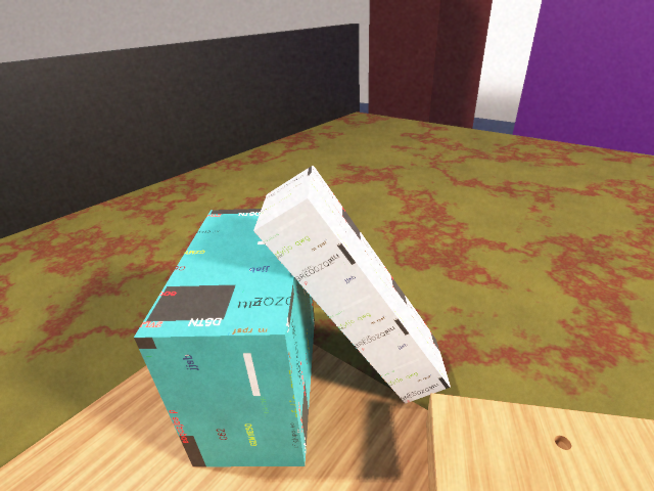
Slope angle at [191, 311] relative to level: 0 degrees
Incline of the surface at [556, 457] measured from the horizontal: 0 degrees
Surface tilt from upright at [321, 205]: 30 degrees
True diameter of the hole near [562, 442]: 0.008 metres
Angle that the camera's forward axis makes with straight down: 57 degrees
